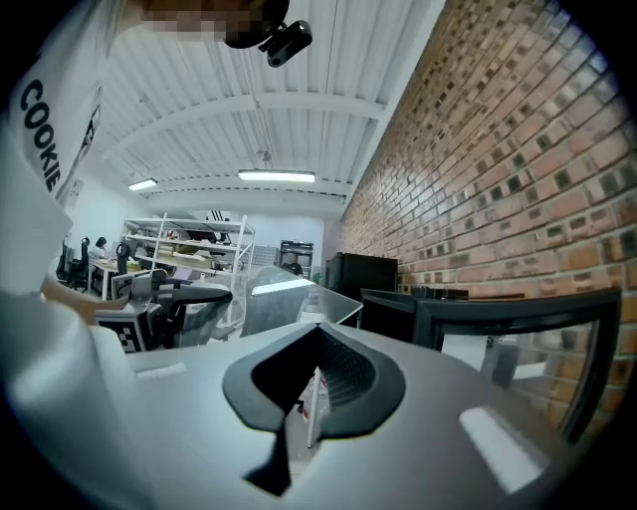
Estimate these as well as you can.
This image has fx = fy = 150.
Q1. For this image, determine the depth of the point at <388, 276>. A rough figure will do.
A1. 0.80 metres.

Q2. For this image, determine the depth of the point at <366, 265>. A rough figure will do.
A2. 0.79 metres.

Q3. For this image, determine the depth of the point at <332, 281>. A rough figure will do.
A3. 0.85 metres.

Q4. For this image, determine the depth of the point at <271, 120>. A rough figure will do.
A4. 1.45 metres.

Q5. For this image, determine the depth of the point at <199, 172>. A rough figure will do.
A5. 2.35 metres.

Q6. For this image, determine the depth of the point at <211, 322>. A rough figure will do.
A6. 0.16 metres.

